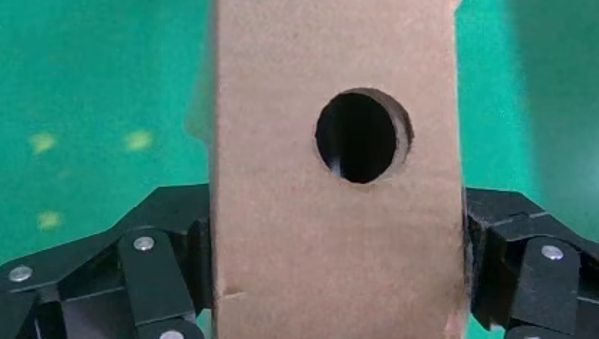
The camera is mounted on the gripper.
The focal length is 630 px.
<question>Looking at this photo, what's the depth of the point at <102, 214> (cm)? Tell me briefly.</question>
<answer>It's 51.0cm away.</answer>
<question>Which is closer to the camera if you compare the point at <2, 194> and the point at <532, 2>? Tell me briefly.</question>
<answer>The point at <2, 194> is closer.</answer>
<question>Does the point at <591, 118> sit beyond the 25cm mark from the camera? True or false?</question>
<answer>true</answer>
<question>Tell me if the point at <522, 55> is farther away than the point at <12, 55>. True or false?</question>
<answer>true</answer>
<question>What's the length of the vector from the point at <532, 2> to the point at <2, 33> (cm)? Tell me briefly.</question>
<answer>They're about 50.3cm apart.</answer>
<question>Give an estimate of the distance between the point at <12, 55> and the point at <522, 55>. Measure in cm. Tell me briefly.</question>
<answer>Close to 47.2cm.</answer>
